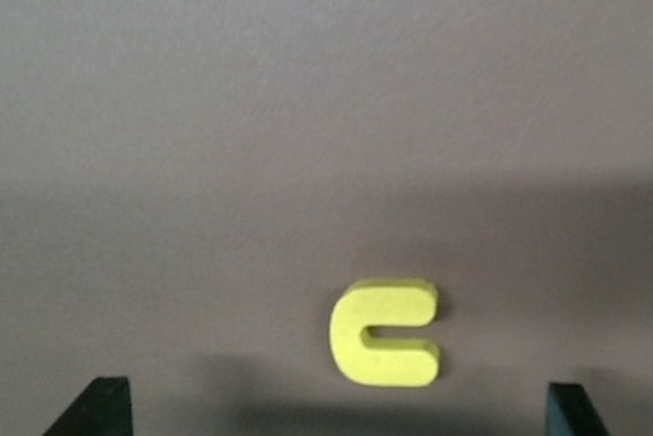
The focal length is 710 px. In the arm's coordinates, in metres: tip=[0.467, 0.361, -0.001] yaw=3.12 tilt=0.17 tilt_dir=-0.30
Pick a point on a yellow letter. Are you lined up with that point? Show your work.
Yellow letter: pixel (369, 358)
Where the gripper would land: (351, 385)
Gap right in the image ≈ 0.006 m
Gap up in the image ≈ 0.010 m
Image right, in the arm's axes = (cos(yaw), sin(yaw)) = (cos(3.12), sin(3.12)) = (-1.000, 0.022)
Image up, in the arm's axes = (-sin(yaw), cos(yaw)) = (-0.022, -1.000)
Move = gap right × image right + gap up × image up = 0.006 × (-1.000, 0.022) + 0.010 × (-0.022, -1.000) = (-0.006, -0.010) m
Target = tip + move = (0.467, 0.361) + (-0.006, -0.010) = (0.461, 0.351) m
Length of the move = √((-0.006)² + (-0.010)²) = 0.012 m
Lined up (within 0.02 m)? 0.012 < 0.02, so yes
